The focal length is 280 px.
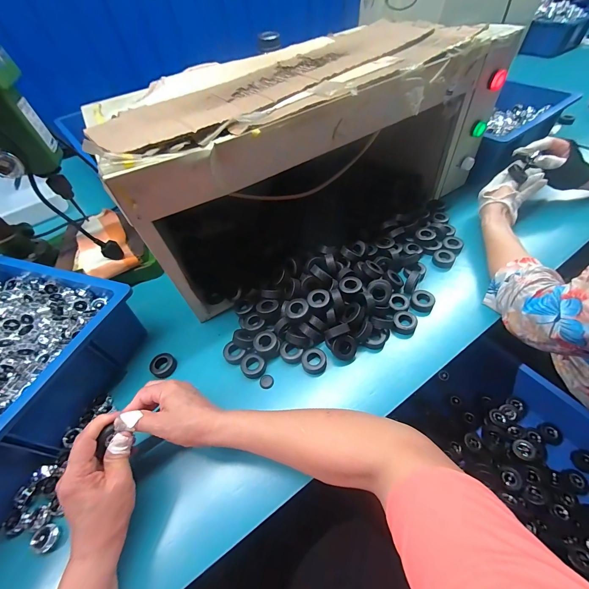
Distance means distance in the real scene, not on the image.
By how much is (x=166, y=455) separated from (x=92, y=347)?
0.184 m

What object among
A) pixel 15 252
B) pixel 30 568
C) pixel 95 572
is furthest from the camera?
pixel 15 252

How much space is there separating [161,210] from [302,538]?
509mm

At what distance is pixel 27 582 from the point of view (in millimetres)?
363

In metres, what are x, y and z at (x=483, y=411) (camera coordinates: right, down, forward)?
(0.406, 0.252, 0.601)

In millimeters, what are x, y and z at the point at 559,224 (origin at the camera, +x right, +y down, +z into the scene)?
(576, -152, 608)

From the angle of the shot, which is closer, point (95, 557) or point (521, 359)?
point (95, 557)

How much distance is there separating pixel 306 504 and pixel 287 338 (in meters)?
0.256

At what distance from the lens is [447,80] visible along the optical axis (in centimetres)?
45.7

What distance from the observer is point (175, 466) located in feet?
1.245

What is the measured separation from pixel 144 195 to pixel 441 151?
578 mm

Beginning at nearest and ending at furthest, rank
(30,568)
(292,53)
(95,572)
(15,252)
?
(95,572) → (30,568) → (292,53) → (15,252)

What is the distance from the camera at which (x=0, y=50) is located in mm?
413

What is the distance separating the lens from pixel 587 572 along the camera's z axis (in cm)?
44.4

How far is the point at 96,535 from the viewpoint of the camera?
0.936 feet

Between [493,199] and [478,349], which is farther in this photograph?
[478,349]

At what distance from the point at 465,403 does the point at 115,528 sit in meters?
0.652

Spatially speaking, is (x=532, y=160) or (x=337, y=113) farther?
(x=532, y=160)

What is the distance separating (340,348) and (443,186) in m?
0.492

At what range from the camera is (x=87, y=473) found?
30.1cm

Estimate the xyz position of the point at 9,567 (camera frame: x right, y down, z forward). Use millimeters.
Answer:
(-358, 343, 352)

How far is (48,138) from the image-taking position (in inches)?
18.67

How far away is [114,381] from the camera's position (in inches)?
18.23
